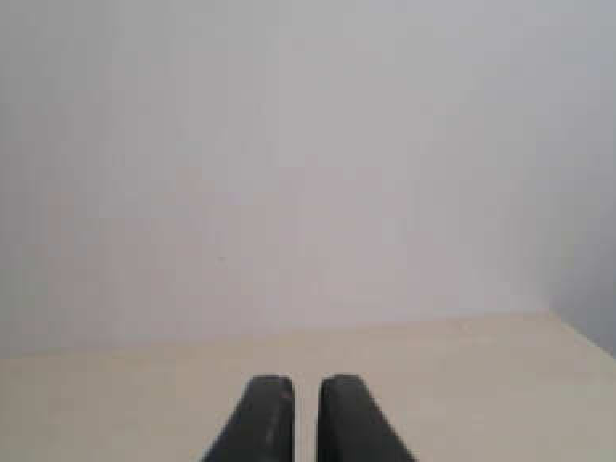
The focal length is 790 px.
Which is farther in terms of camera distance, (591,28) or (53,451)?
(591,28)

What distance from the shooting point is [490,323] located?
78.4 centimetres

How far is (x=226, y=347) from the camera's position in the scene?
729 millimetres

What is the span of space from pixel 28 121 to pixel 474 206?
0.40m

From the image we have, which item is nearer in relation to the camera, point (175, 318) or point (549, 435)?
point (549, 435)

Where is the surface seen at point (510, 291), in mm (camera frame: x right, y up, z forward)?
(201, -60, 790)

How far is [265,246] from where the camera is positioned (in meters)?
0.72

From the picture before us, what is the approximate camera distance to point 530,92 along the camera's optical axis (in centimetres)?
72.1

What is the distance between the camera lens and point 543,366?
695 mm

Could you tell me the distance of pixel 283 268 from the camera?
2.392 feet

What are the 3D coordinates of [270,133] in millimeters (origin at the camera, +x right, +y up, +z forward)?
(-33, 84, 683)

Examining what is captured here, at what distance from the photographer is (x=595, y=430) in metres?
0.60

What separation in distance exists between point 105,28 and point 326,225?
25.6 centimetres

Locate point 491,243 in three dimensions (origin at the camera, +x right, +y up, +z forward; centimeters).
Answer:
(17.7, -1.2, 76.6)

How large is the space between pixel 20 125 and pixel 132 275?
15.9 cm

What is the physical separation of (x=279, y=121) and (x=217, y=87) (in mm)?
61

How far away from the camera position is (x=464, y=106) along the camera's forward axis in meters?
0.71

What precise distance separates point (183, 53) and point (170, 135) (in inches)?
2.73

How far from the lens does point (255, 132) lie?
0.68 metres

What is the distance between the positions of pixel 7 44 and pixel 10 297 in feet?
0.71
